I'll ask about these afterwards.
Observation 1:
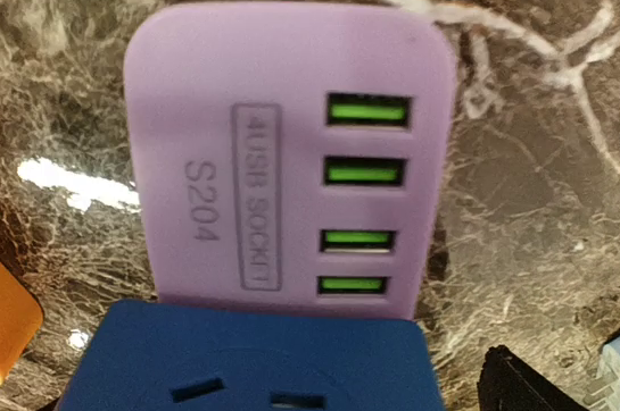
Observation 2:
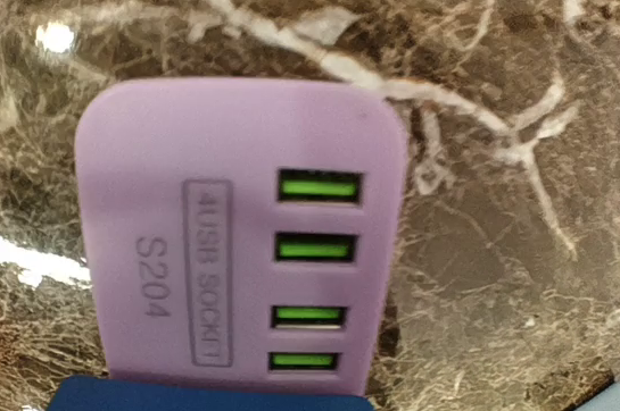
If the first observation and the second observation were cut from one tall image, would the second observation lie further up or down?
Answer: up
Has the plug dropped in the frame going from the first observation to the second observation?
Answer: yes
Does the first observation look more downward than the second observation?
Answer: yes
